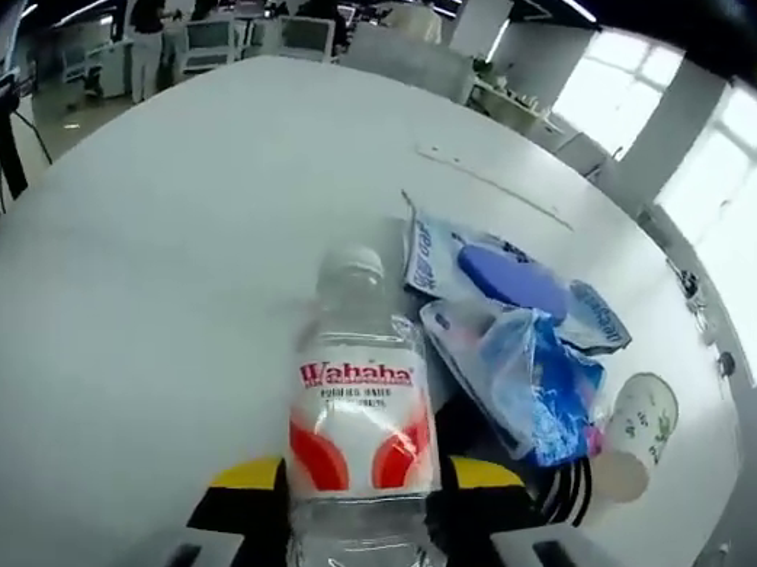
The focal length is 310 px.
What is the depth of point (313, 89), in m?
0.43
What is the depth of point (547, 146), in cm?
241.1
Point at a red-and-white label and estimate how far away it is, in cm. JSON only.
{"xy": [362, 428], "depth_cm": 9.0}
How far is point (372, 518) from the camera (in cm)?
7.8
